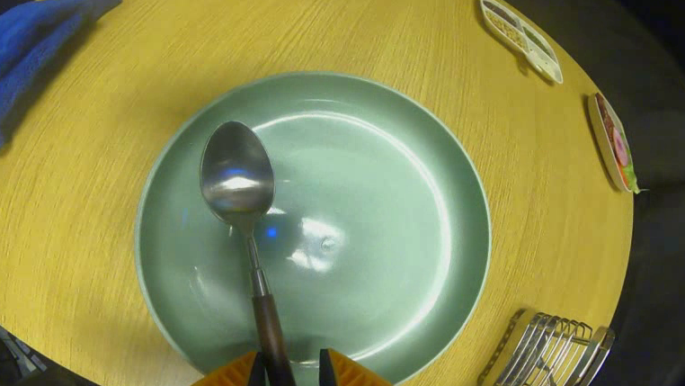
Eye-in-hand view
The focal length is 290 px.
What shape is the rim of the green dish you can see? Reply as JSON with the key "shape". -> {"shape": "round"}
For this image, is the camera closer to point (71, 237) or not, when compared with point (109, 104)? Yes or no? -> Yes.
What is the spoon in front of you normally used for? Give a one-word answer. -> Eating
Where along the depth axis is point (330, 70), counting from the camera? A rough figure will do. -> Roughly 20 cm from the viewpoint.
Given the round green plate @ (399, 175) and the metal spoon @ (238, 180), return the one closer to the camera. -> The metal spoon sits closer.
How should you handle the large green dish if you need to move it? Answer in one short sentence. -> Grip it firmly by the rim and keep it level so that nothing on it slides off.
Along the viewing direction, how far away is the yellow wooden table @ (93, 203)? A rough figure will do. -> The camera is 13 cm from the yellow wooden table @ (93, 203).
